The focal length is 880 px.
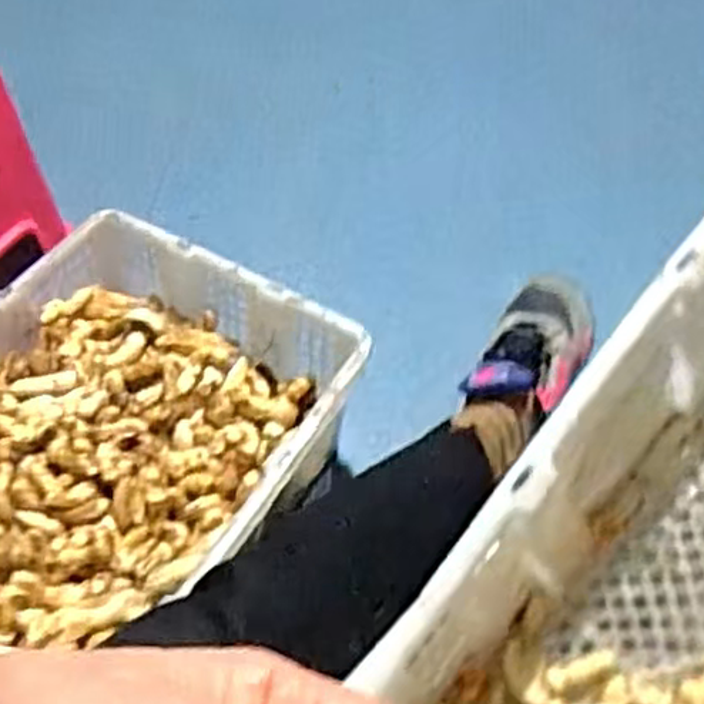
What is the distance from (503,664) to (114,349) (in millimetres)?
488

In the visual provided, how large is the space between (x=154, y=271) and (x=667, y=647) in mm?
577

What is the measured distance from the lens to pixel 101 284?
3.113ft

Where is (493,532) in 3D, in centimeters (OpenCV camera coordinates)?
(7.2, 9.2, 51.5)

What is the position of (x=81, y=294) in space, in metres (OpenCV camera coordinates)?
(-0.296, -0.063, 0.934)

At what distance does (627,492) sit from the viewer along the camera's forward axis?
0.66m

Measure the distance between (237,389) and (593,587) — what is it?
1.302ft

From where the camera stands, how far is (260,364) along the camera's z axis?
940mm

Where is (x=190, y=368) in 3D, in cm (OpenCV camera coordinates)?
(-16.9, 1.4, 90.8)

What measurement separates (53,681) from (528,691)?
439 mm

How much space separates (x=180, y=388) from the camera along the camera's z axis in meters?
0.90

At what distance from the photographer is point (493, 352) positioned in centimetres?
88.2

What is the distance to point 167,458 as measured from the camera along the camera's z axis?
860mm

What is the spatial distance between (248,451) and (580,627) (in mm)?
345

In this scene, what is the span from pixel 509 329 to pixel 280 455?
0.944 ft

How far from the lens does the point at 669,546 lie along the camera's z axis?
64.6cm

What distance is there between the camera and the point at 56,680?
0.773ft

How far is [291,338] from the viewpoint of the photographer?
0.93m
